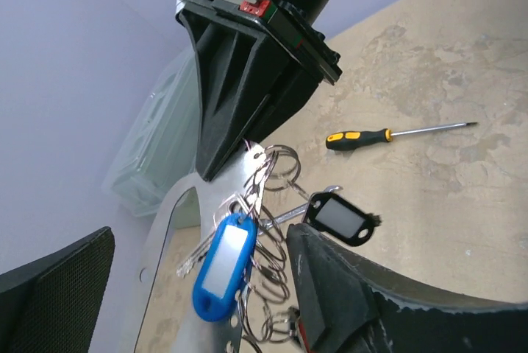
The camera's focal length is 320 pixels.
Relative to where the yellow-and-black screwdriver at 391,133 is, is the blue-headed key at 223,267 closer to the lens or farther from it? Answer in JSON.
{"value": "closer"}
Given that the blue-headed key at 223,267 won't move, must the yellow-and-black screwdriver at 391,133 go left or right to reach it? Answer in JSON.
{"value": "left"}
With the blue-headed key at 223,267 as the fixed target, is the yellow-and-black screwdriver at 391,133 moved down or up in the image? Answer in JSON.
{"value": "down"}
